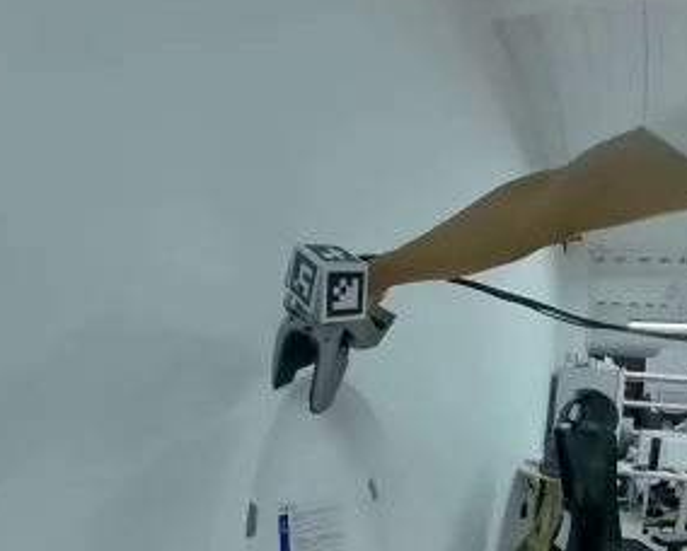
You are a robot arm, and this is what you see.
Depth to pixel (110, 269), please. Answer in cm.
roughly 40.4 centimeters
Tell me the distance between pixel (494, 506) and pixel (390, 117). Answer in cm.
roughly 157.0 centimeters
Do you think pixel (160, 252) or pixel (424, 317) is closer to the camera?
pixel (160, 252)
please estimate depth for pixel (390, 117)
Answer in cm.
roughly 88.1 centimeters
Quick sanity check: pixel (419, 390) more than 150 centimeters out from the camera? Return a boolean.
false
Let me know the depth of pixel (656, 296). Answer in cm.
roughly 351.1 centimeters
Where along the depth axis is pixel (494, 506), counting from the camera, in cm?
roughly 131.7 centimeters
